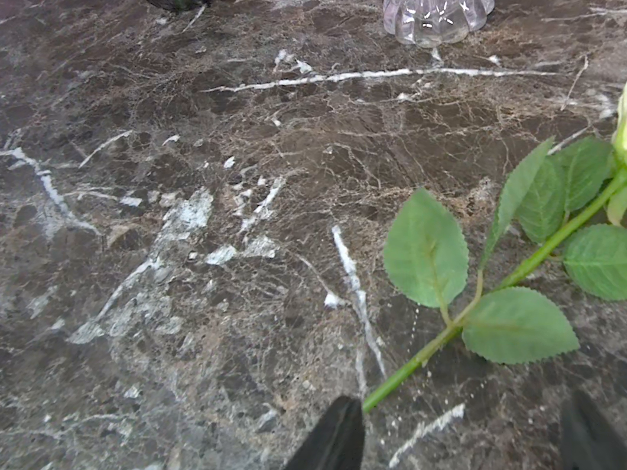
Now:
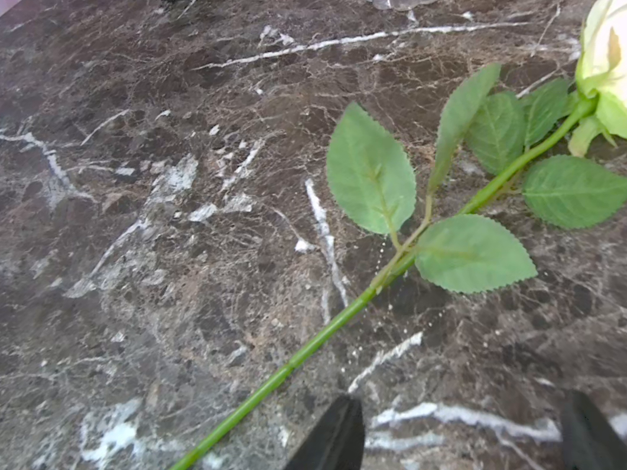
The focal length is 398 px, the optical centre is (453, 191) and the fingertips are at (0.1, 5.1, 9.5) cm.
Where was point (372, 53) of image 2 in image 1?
[396, 91]
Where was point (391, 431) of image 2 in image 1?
out of view
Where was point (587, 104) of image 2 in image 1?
out of view
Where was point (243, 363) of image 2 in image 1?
[273, 429]
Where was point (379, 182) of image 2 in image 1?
[432, 257]
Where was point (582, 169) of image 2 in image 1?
[622, 240]
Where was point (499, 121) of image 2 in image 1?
[543, 188]
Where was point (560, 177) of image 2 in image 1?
[600, 246]
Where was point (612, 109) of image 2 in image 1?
out of view
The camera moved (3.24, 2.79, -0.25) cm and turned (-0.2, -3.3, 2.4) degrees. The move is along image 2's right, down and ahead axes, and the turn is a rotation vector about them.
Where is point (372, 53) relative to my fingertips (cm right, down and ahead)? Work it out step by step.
In image 1: (396, 91)
Lens distortion: small
Without the rotation = (396, 91) rotated by (0.2, 3.3, -2.4) degrees = (415, 92)
Shift in x = 415 − 372 = 43 px
Pixels from centre = 415 − 453 = -38 px
Depth = (focal length × move right − pixels from centre × move ahead) ÷ shift = (398 × 3.24 − (-38) × (-0.25)) ÷ 43 = (1289.52 − 9.5) ÷ 43 = 1280.02 ÷ 43 = 29.8 cm
Right of the camera ≈ -6.1 cm
Down from the camera ≈ -9.6 cm
Offset = (right, down, depth) − fingertips = (-6.1, -9.6, 29.8) − (0.1, 5.1, 9.5) = (-6.2, -14.7, 20.3) cm
Is that point where the fingertips would close? no
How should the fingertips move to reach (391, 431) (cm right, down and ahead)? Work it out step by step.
In image 1: out of view, so can't triangulate
Depth ≈ 15.9 cm
Right of the camera ≈ -2.5 cm
Down from the camera ≈ 9.0 cm
Offset = (right, down, depth) − fingertips = (-2.5, 9.0, 15.9) − (0.1, 5.1, 9.5) = (-2.6, 3.9, 6.4) cm
Is that point where the fingertips would close? no
